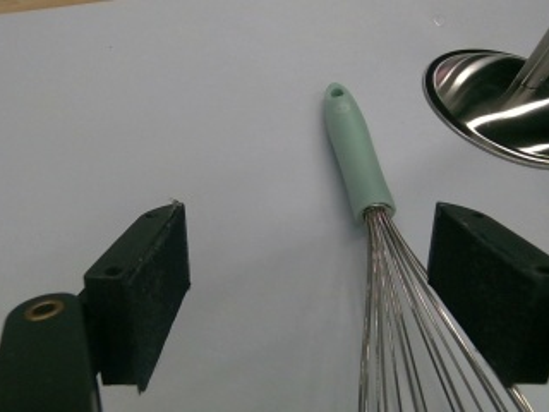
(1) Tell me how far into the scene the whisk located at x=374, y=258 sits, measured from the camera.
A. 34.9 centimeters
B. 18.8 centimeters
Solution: B
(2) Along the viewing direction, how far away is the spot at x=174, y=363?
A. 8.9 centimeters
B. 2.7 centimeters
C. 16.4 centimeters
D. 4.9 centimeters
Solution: C
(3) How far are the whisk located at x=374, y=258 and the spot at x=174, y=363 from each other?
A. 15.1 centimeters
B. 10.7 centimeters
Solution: B
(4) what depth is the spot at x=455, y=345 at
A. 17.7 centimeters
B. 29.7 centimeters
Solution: A
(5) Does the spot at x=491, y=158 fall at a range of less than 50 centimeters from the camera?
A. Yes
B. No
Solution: A
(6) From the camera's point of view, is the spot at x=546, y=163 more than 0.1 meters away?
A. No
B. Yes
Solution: B
